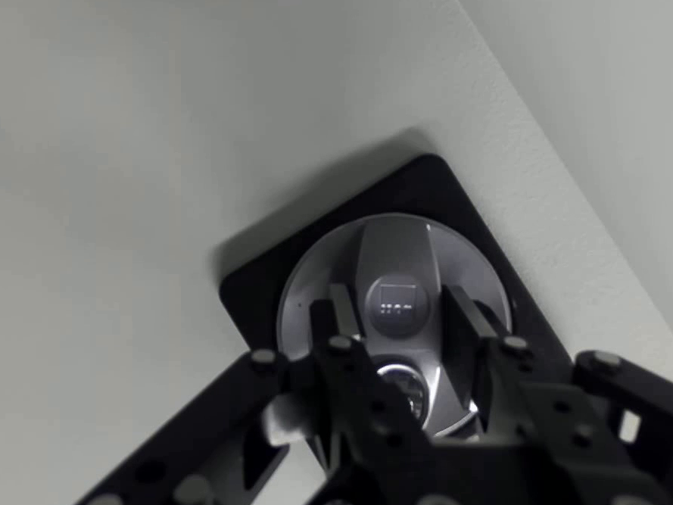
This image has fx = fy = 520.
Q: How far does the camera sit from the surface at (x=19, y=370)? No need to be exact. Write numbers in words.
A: Nineteen centimetres.
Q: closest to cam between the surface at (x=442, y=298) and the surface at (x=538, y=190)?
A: The surface at (x=442, y=298).
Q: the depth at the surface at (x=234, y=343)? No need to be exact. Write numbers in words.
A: Nineteen centimetres.
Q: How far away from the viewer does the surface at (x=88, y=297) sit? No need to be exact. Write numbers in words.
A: Nineteen centimetres.
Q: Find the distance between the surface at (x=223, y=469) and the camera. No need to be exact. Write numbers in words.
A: Nine centimetres.
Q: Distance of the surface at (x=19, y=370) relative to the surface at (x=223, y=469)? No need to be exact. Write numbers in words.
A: Fourteen centimetres.
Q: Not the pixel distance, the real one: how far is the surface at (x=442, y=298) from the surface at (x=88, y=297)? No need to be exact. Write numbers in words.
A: Thirteen centimetres.
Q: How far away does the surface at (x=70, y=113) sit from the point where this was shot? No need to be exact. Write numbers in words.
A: Eighteen centimetres.
